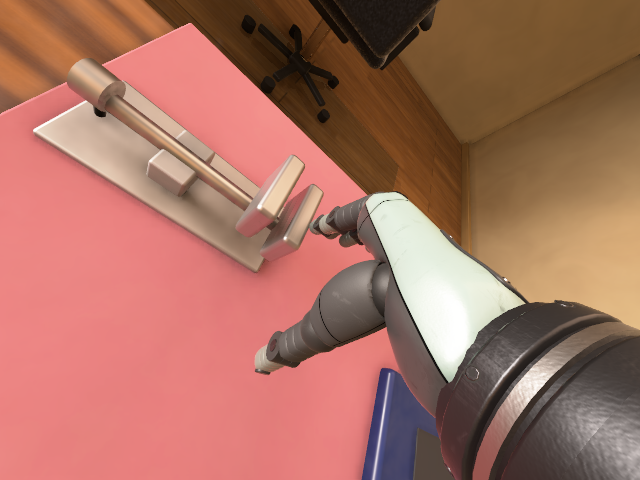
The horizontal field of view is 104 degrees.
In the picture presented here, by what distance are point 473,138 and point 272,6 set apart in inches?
115.52

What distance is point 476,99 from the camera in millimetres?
3006

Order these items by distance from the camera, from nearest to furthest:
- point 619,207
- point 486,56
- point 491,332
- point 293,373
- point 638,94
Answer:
point 491,332 → point 293,373 → point 619,207 → point 638,94 → point 486,56

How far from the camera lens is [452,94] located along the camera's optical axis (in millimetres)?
3045

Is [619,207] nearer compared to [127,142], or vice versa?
[127,142]

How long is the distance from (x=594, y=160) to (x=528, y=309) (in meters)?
3.068

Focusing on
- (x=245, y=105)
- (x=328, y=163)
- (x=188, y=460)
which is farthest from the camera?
(x=328, y=163)

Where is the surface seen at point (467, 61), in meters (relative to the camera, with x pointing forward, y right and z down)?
(2.758, 1.638, -1.982)

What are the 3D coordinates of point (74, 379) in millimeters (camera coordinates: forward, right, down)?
(162, -160, 91)

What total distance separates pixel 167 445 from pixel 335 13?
1.463 metres

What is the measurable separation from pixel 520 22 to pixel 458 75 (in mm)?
615

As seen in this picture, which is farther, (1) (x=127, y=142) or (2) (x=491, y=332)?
(1) (x=127, y=142)

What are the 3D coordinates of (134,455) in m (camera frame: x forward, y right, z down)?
(0.168, -0.126, 0.146)

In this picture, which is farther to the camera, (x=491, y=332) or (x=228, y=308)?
(x=228, y=308)

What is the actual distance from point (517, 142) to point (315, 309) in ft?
12.089

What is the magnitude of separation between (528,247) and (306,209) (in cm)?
252.0

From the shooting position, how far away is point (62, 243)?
17.6cm

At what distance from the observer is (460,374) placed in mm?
62

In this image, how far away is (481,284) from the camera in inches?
2.89

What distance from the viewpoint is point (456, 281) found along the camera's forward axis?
0.074 meters

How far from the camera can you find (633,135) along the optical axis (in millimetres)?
1953

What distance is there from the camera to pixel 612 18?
2.213 metres

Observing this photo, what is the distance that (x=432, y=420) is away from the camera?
1.095 ft
